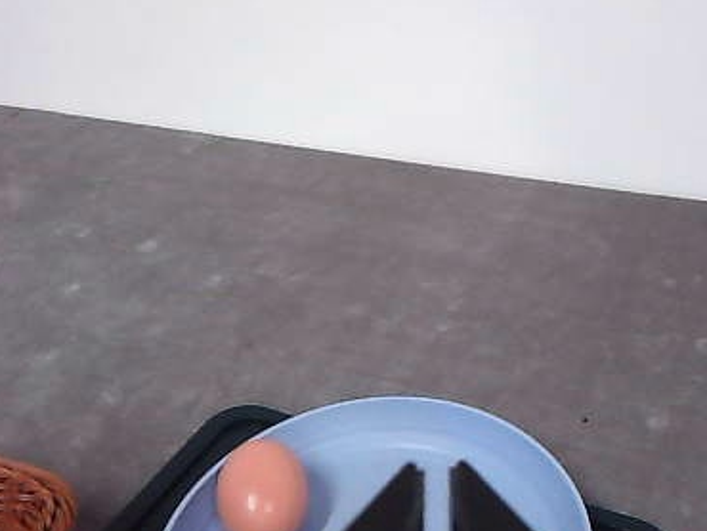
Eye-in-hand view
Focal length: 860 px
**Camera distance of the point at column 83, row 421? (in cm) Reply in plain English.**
Looking through the camera, the point at column 83, row 421 is about 53.4 cm away.

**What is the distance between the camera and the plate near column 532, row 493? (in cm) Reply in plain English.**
The z-distance from the camera to the plate near column 532, row 493 is 42.2 cm.

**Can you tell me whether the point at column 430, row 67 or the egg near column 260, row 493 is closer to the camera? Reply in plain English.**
From the camera's viewpoint, the closer of the point at column 430, row 67 and the egg near column 260, row 493 is the egg near column 260, row 493.

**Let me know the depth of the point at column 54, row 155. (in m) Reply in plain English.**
The distance from the camera to the point at column 54, row 155 is 0.870 m.

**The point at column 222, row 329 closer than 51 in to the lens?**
Yes.

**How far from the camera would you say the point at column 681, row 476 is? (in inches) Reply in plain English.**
Looking through the camera, the point at column 681, row 476 is about 17.8 in away.

